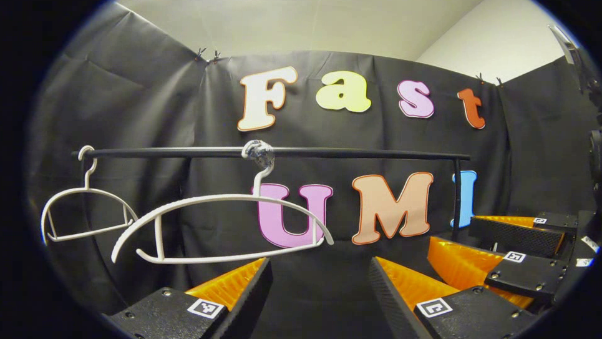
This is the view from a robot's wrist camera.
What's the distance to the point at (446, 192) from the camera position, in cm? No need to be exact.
Roughly 63 cm.
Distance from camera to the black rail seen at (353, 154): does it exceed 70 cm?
no
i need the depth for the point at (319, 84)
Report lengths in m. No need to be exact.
That's 0.79 m.
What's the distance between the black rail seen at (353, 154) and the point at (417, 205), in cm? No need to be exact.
About 49 cm apart.
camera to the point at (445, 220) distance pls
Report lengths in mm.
About 609 mm from the camera.
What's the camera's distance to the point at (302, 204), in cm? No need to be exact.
Approximately 70 cm.
